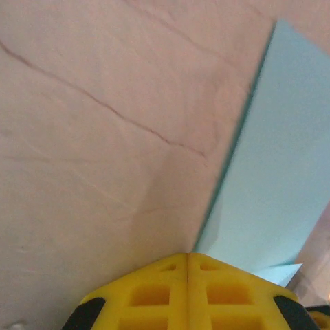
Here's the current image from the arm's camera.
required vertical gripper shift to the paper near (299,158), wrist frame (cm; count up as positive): +1.9
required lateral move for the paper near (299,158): right
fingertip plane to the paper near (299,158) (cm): 4.8
